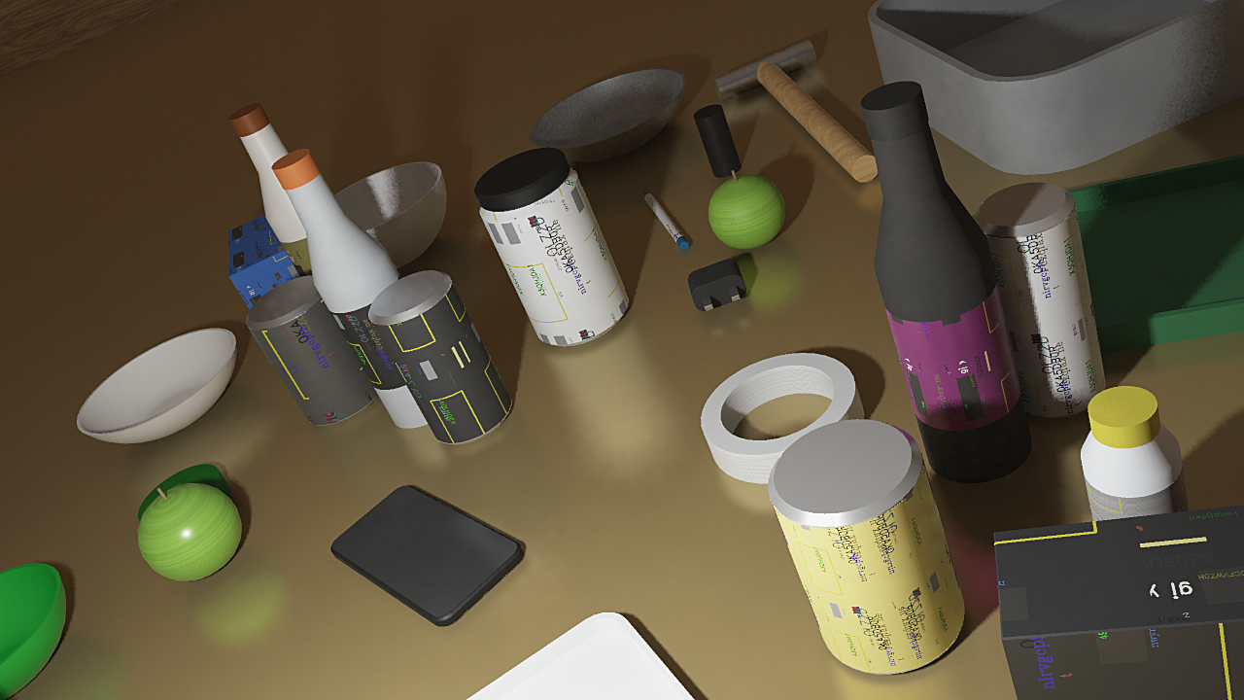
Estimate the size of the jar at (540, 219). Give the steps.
Physical span ≈ 15.9 cm
Opposite edges: (511, 156), (596, 338)
Span in the image = √((596 − 511)² + (338 − 156)²) = 201 px
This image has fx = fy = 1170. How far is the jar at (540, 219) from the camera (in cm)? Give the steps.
Depth = focal length × physical span / span in the image = 1170 × 15.9 / 201 = 92.6 cm
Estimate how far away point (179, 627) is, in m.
0.827
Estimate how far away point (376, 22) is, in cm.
219.9
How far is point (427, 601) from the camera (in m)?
0.741
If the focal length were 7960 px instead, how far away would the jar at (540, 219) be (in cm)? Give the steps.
Depth = focal length × physical span / span in the image = 7960 × 15.9 / 201 = 629.7 cm
